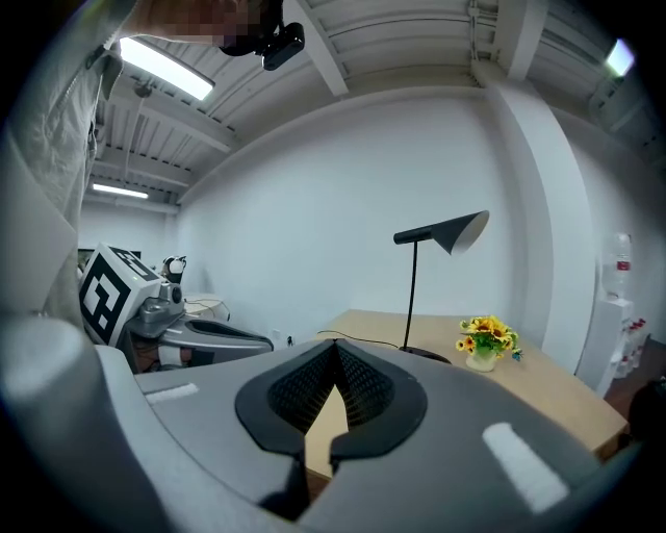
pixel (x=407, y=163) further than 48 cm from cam Yep
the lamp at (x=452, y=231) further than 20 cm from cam Yep
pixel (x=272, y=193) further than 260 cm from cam Nope
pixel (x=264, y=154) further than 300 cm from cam Nope
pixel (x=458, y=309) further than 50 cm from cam Yep
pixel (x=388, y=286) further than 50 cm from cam Yep
